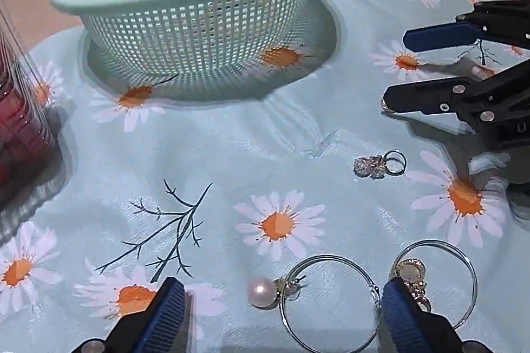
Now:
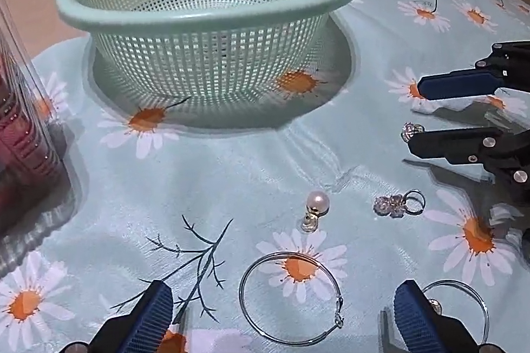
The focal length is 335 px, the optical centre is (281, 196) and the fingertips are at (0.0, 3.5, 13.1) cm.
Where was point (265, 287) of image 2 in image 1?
[240, 246]
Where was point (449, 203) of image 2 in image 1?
[432, 165]
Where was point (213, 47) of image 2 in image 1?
[200, 26]
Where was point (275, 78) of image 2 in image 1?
[260, 53]
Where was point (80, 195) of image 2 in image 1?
[71, 167]
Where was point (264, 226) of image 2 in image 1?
[243, 189]
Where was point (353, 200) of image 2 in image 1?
[333, 163]
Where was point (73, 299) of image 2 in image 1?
[62, 263]
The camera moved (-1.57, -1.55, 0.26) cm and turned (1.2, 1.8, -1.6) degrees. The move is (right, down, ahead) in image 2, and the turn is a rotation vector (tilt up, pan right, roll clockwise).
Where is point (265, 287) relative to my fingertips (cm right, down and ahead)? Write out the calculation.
In image 1: (240, 246)
Lens distortion: small
Without the rotation = (240, 246) rotated by (-1.2, -1.8, 1.6) degrees = (228, 252)
Parallax in x = 228 - 265 = -37 px
Pixels from centre = 228 - 281 = -53 px
Depth = (focal length * move right - pixels from centre * move ahead) / parallax = (335 * (-1.57) - (-53) * 0.26) / (-37) = (-525.95 - (-13.78)) / (-37) = -512.17 / (-37) = 13.8 cm
Right of the camera ~ -0.7 cm
Down from the camera ~ 3.9 cm
From the fingertips = (right, down, depth) - fingertips = (-0.7, 3.9, 13.8) - (0.0, 3.5, 13.1) = (-0.7, 0.4, 0.7) cm
Between the fingers? maybe
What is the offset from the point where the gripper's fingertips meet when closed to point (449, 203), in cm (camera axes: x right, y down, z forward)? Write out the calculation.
In image 1: (432, 165)
Lens distortion: too large to triangulate
Estimated depth ~ 17.4 cm
Right of the camera ~ 9.5 cm
Down from the camera ~ 0.4 cm
From the fingertips = (right, down, depth) - fingertips = (9.5, 0.4, 17.4) - (0.0, 3.5, 13.1) = (9.5, -3.1, 4.3) cm
Between the fingers? no
